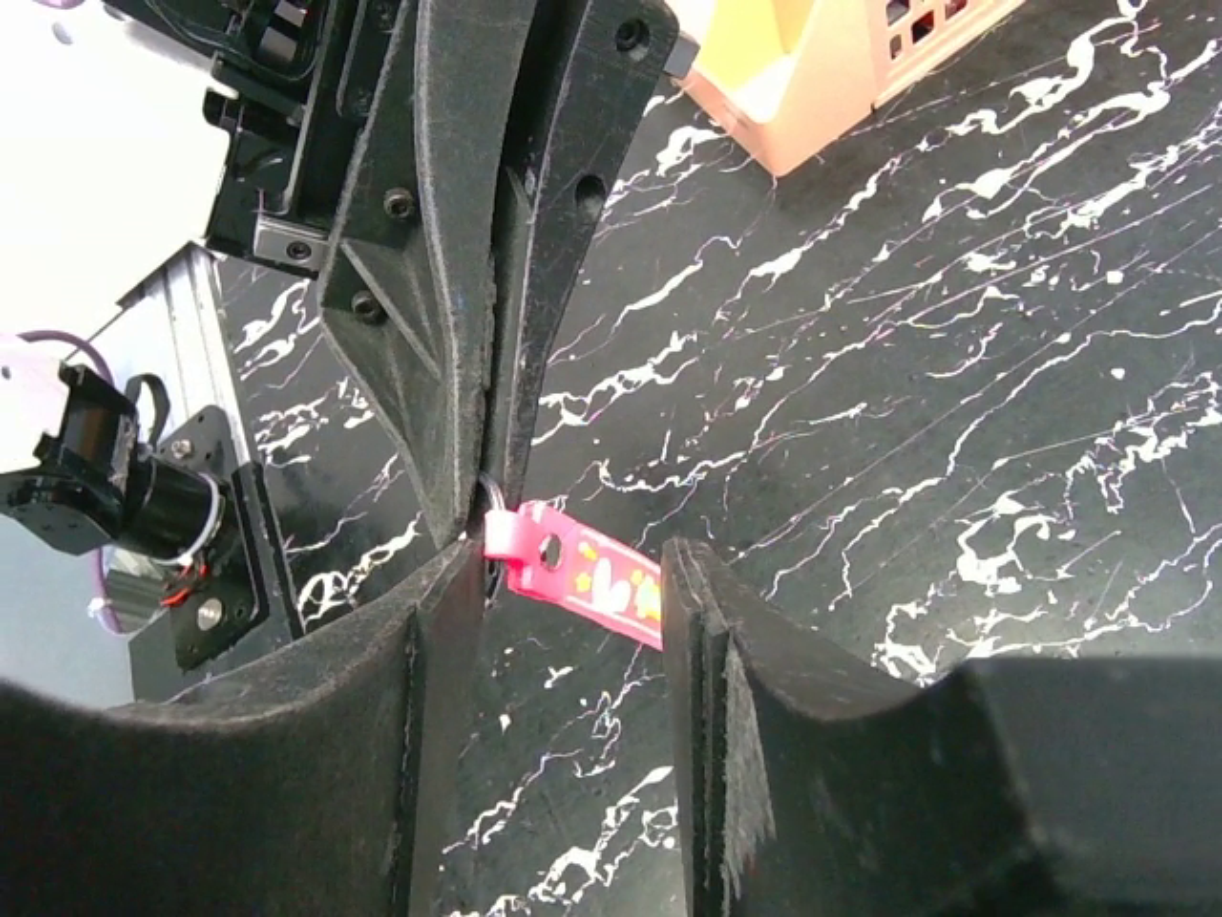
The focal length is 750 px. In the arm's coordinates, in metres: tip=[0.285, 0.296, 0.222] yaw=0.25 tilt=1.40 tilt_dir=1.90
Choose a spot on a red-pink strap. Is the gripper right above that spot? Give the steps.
Red-pink strap: at (566, 564)
Going straight down, the gripper lands at: (630, 596)
Offset right in the picture ≈ -0.007 m
Offset up in the picture ≈ 0.002 m
Picture right, in the arm's axes = (cos(yaw), sin(yaw)) = (cos(0.25), sin(0.25)) = (0.969, 0.247)
Picture up, in the arm's axes = (-sin(yaw), cos(yaw)) = (-0.247, 0.969)
Move = offset right × picture right + offset up × picture up = -0.007 × (0.969, 0.247) + 0.002 × (-0.247, 0.969) = (-0.007, 0.000) m
New position = tip + move = (0.285, 0.296) + (-0.007, 0.000) = (0.278, 0.296) m
Length of the move = √((-0.007)² + 0.000²) = 0.007 m
Lined up (within 0.02 m)? 0.007 < 0.02, so yes
